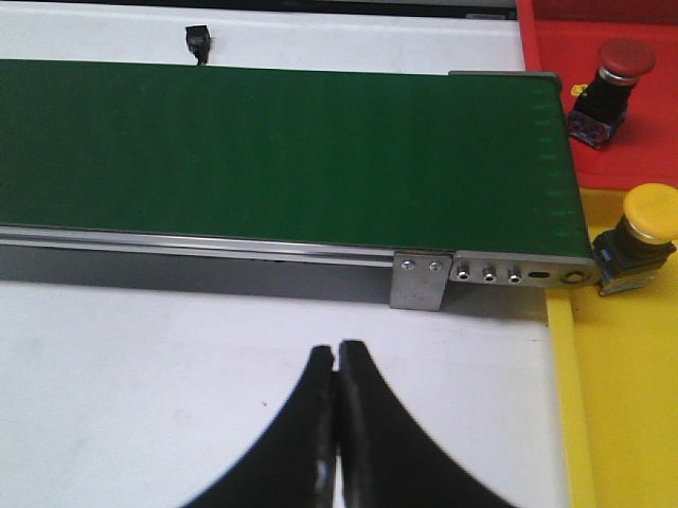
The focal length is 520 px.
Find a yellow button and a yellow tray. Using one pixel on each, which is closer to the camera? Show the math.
Yellow button: at (650, 203), depth: about 28.7 cm
Yellow tray: at (616, 343), depth: about 32.6 cm
Compare the depths: 28.7 < 32.6
Closer to the camera: yellow button
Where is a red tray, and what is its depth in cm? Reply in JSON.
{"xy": [564, 32], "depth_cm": 48.6}
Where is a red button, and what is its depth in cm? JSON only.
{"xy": [625, 57], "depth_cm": 35.3}
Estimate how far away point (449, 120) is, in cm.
34.1
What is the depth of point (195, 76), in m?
0.373
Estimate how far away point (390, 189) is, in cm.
31.2
